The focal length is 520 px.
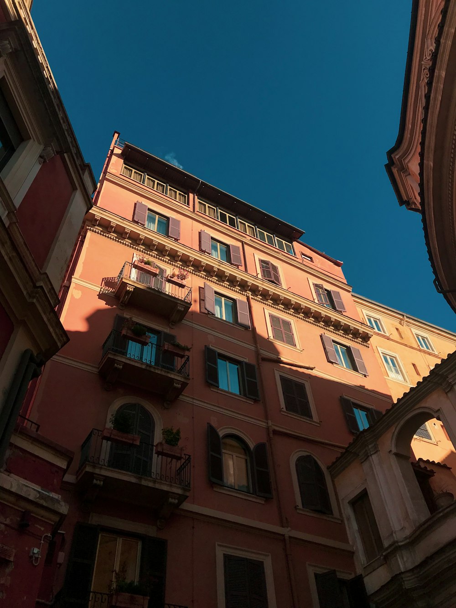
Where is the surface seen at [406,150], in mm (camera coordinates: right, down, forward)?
(5568, -4793, 16125)

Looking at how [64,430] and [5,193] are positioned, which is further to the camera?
[64,430]

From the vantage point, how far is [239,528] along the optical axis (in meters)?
13.8

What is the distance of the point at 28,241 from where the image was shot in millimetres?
9266

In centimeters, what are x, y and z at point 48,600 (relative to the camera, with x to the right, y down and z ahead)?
(-349, 574, 1002)

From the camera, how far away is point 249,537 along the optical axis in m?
13.7

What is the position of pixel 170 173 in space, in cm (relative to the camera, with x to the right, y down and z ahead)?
(-300, -682, 2692)

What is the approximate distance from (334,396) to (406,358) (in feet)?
32.8

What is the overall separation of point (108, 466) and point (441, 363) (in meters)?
8.80

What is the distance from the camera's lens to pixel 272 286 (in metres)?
23.5

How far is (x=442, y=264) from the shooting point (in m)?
13.9

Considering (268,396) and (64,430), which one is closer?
(64,430)

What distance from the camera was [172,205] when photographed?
24.9 m

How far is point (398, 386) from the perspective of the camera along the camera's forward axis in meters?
25.7

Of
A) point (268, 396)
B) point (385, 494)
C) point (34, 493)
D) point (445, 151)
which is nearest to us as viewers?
point (34, 493)

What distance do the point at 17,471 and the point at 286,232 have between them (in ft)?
78.0

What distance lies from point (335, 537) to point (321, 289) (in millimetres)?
14114

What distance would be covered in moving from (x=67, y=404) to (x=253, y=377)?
698 cm

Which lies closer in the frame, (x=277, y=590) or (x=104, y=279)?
(x=277, y=590)

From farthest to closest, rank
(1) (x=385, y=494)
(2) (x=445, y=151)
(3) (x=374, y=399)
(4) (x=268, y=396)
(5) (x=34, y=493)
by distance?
(3) (x=374, y=399), (4) (x=268, y=396), (1) (x=385, y=494), (2) (x=445, y=151), (5) (x=34, y=493)

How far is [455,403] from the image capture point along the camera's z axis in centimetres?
1311

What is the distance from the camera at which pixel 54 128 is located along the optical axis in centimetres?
1077

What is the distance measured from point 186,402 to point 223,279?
305 inches
